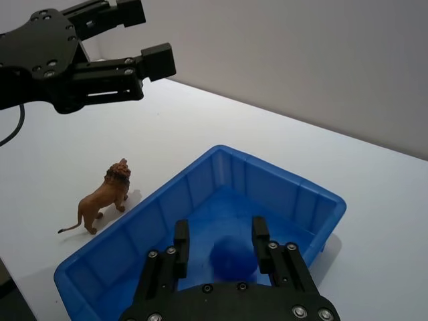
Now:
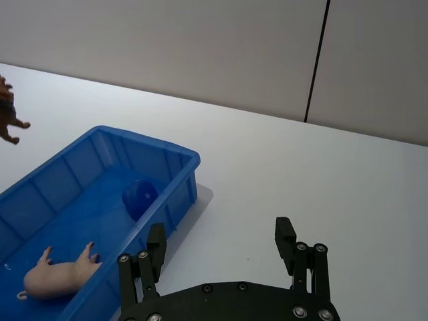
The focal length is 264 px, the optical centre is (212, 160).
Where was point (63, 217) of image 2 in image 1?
hidden
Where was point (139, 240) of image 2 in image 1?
hidden
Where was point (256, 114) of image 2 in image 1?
[383, 148]
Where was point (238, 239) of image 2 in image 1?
[381, 313]
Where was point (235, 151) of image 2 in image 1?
[361, 192]
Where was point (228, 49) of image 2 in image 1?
[365, 71]
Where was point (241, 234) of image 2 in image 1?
[384, 306]
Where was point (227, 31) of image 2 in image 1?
[371, 52]
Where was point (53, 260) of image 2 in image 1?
hidden
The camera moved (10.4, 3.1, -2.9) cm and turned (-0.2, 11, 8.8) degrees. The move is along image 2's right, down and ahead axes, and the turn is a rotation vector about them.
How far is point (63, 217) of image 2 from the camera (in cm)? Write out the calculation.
Same point in image 1: hidden, so can't triangulate
Depth ≈ 34.5 cm
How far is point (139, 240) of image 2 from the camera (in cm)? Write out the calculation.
Same point in image 1: hidden, so can't triangulate
Depth ≈ 25.5 cm
